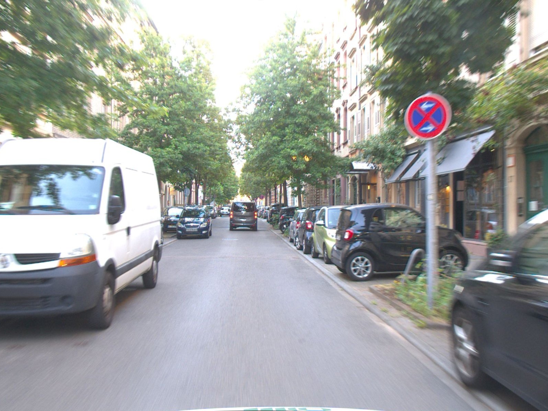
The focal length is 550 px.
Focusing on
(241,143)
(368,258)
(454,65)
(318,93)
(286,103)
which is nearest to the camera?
(454,65)

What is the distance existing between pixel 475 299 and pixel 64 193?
597 centimetres

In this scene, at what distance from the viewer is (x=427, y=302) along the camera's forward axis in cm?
803

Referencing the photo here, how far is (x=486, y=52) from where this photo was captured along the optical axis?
849 cm

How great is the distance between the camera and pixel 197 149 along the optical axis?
27.7 m

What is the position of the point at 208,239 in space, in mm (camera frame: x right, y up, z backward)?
(-3180, -1586, -26844)

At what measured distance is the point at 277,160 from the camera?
26.7 m

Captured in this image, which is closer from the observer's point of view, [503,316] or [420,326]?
[503,316]

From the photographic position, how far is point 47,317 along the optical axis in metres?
6.18

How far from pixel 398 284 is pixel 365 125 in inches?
840

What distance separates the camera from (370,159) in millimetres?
23739

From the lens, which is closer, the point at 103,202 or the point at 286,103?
the point at 103,202

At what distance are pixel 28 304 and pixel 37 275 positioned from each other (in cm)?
32

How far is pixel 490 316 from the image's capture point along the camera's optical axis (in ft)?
14.4

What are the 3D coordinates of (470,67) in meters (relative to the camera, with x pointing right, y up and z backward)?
(2.96, 1.97, -8.41)

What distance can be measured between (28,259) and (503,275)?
4948mm

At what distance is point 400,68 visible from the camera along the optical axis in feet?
28.8

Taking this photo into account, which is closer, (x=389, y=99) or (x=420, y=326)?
(x=420, y=326)

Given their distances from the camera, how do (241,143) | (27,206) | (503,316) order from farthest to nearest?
(241,143) → (27,206) → (503,316)

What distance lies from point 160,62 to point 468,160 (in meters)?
8.89

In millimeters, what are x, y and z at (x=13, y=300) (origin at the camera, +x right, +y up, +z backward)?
(-2879, -995, -6032)

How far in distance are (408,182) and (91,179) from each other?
16986 millimetres

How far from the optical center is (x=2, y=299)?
18.7 ft
